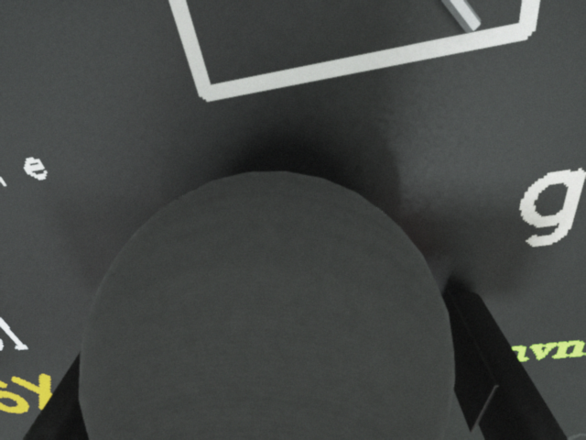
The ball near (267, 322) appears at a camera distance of 4.2 centimetres.
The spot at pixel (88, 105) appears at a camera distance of 8.7 centimetres.
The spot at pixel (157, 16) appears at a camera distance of 7.6 centimetres.
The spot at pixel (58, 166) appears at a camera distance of 9.6 centimetres.
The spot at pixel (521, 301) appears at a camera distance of 11.7 centimetres.
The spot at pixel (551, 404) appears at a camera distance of 14.8 centimetres.
